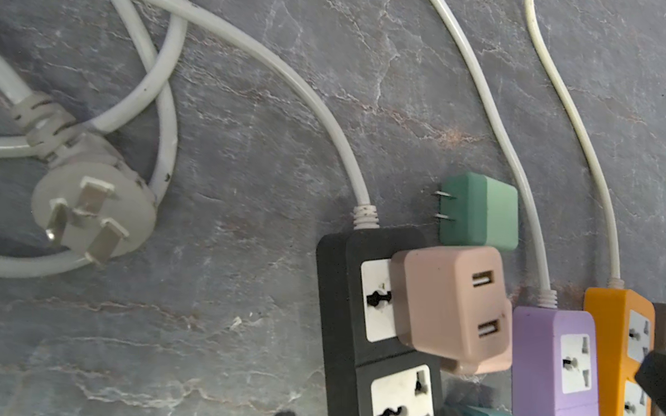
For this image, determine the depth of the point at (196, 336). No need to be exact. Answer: about 0.17 m
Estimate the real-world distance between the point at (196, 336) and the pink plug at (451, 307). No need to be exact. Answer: about 0.11 m
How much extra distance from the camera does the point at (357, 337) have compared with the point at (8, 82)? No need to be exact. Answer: about 0.03 m
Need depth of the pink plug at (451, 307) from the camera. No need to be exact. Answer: about 0.14 m
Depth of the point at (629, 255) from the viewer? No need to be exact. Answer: about 0.34 m
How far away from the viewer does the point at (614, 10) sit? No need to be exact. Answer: about 0.39 m
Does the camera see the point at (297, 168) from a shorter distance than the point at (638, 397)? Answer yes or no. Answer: yes
